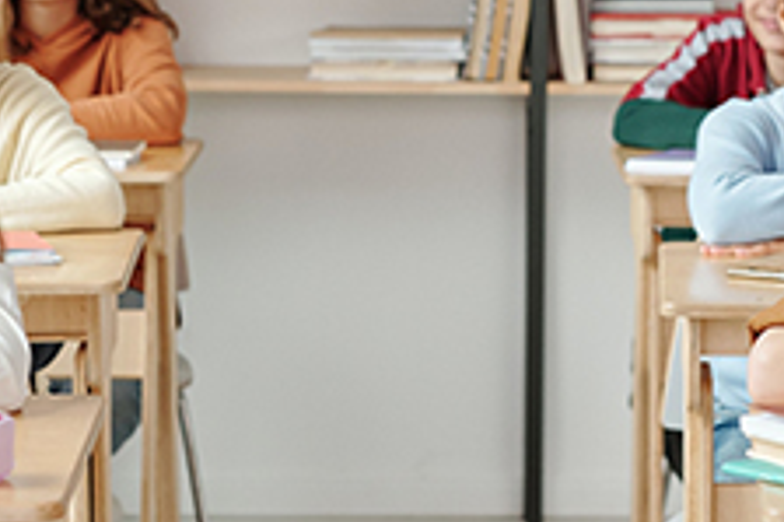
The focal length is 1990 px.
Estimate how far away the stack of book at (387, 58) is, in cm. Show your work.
Edges: (309, 53), (466, 53)
True size ≈ 31.8 cm
Apparent size = 466 - 309 = 157 px
Depth = focal length · true size / apparent size = 1990 · 31.8 / 157 = 403.1 cm
